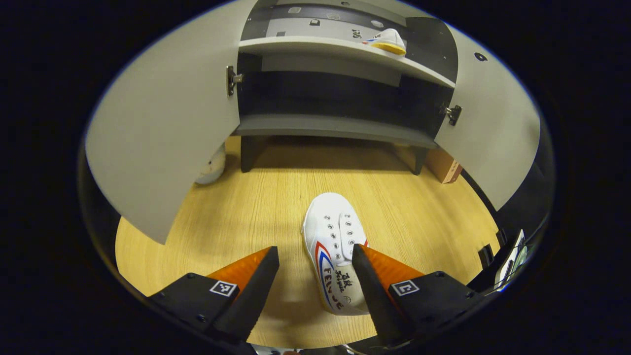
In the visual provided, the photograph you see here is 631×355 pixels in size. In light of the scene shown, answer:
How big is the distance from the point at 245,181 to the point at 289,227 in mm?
151

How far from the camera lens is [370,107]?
418mm

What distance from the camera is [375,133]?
276 mm

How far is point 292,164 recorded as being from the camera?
37.2 cm

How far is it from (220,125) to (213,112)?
3.1cm

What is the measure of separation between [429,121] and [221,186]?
0.558 meters

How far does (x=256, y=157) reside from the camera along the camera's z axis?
0.381 m

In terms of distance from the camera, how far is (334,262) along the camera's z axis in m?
0.176

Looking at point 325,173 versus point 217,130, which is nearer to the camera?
point 217,130

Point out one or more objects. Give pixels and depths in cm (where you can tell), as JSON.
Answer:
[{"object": "shoe cabinet", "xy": [340, 124], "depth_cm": 28.6}, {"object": "shelf", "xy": [315, 47]}, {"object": "floor", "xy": [287, 243], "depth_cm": 22.8}]

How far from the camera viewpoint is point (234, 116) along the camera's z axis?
22.6cm

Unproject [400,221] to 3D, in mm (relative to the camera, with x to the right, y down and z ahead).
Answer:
(173, 96, 274)

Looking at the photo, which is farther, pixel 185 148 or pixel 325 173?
pixel 325 173

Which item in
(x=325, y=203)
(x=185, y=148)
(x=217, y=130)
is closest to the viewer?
(x=185, y=148)

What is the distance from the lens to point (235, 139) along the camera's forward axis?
0.449 m

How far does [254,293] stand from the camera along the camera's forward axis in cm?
7.1

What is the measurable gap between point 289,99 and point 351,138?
24.8cm

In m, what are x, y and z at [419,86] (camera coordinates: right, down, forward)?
(0.321, -0.322, 0.316)
